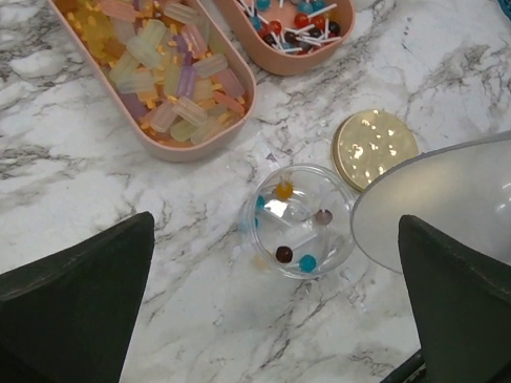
The lateral shift required before the jaws line up with the gold lid is 81 millimeters to the right.
The lateral move that lines the hand up with the candies is 106 millimeters to the left.
Measured along the approach axis, the fingertips are short of the candies by 215 millimeters.
In the pointing direction, the distance still to close between the jaws and the gold lid is 179 millimeters.
